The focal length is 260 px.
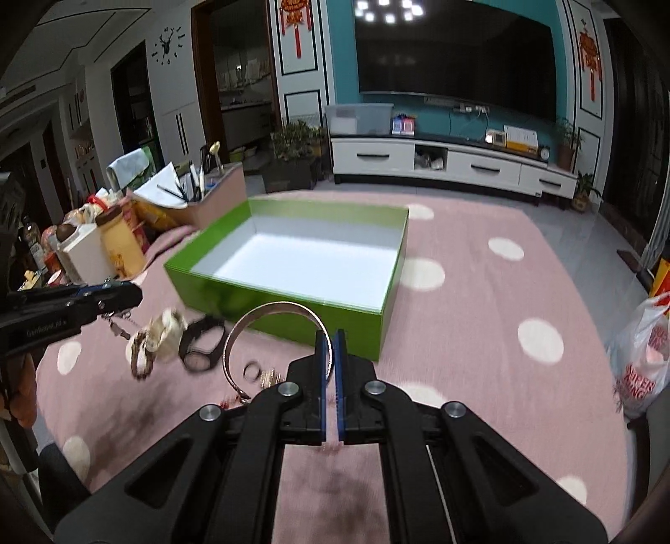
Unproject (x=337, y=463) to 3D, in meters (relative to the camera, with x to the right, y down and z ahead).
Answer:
(0.005, 0.153, 0.165)

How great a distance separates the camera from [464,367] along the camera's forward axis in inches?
8.74

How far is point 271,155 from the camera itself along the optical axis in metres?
3.194

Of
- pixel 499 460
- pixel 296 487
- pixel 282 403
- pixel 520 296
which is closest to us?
pixel 499 460

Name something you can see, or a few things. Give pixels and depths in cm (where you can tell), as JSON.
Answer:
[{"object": "brown bead bracelet", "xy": [140, 362]}, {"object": "white watch", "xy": [168, 331], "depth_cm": 24.5}, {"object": "gold trinket", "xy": [268, 378], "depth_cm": 22.1}, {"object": "black watch", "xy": [201, 345]}, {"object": "silver bangle", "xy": [268, 312]}]

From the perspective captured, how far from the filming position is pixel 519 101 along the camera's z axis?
1.260 metres

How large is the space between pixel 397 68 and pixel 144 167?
6.011ft

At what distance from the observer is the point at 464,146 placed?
146.8cm

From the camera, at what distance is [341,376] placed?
0.089m

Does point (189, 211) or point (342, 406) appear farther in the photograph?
point (189, 211)

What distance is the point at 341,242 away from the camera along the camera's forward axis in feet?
1.359

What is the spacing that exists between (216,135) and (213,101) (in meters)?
0.403

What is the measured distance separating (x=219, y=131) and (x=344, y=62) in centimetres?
156.3

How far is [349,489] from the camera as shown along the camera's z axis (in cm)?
14.5

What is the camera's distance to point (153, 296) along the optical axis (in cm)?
34.7

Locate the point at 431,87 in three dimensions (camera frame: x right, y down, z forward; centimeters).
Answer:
(75.6, -138.7, 146.2)

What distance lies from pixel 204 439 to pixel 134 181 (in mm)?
766

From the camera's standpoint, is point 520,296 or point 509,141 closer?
point 520,296
